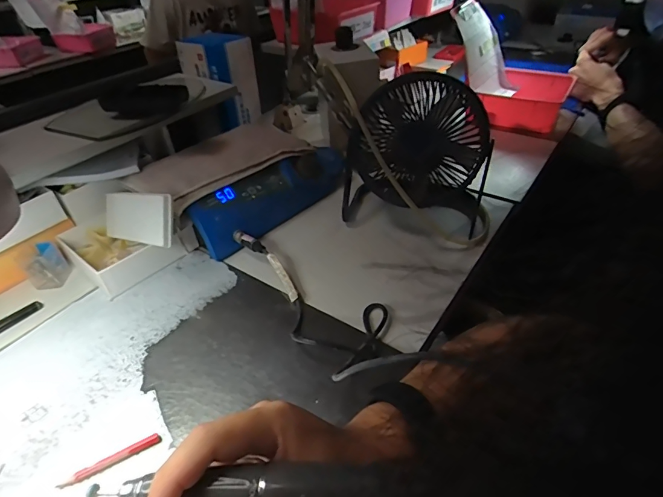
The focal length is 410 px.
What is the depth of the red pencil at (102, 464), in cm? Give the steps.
Opposite edges: (57, 487), (160, 436)
Physical span parallel to the image plane ~ 9.4 cm
Span in the image = sqrt((160 - 57)**2 + (487 - 436)**2) = 115 px
Depth = focal length * physical span / span in the image = 410 * 9.4 / 115 = 33.5 cm
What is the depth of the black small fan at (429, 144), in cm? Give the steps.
Opposite edges: (468, 87), (469, 238)
Physical span parallel to the image plane ~ 19.9 cm
Span in the image = sqrt((469 - 468)**2 + (238 - 87)**2) = 151 px
Depth = focal length * physical span / span in the image = 410 * 19.9 / 151 = 54.0 cm
